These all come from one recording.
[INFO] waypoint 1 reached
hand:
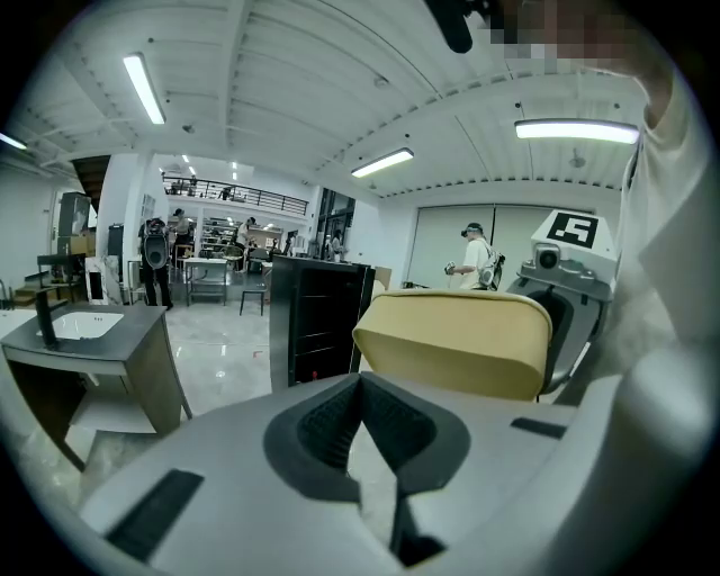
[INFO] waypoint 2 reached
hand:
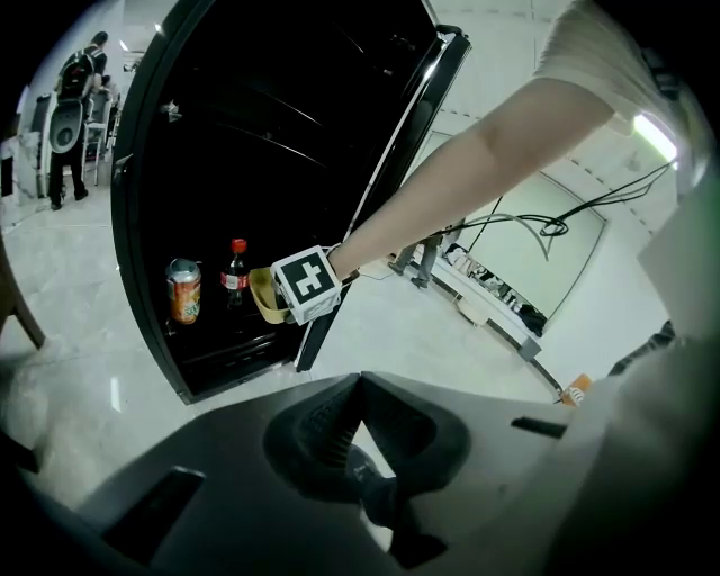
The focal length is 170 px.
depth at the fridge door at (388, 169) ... 0.30 m.
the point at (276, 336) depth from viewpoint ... 0.50 m.
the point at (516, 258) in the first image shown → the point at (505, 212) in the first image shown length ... 0.93 m.
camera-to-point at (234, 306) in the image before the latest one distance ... 2.77 m.
